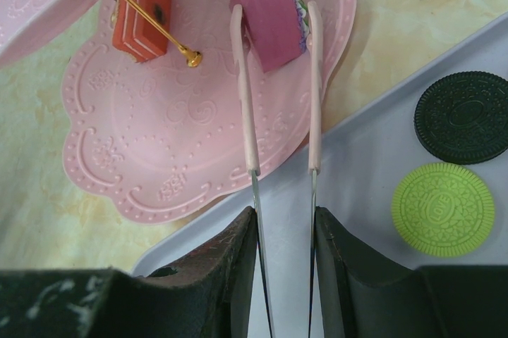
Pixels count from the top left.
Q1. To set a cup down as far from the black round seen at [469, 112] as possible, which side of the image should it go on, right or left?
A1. left

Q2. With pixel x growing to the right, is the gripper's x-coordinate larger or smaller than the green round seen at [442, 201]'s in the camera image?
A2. smaller

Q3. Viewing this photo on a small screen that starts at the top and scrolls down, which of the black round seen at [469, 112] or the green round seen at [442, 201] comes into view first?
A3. the black round

